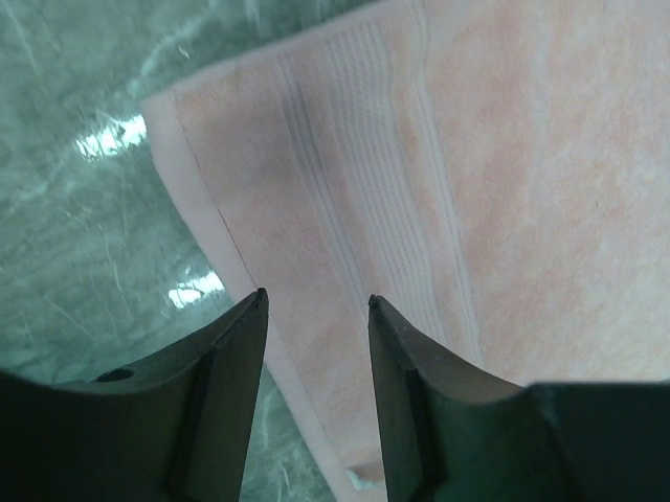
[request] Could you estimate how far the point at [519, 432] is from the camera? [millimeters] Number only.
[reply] 37
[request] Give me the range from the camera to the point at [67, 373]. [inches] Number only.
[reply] 8.8
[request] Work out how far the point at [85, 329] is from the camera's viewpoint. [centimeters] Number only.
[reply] 21.7
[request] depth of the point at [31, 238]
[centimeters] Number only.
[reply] 19.5
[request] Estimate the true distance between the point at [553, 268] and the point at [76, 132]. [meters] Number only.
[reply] 0.285
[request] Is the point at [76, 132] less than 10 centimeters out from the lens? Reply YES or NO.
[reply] NO
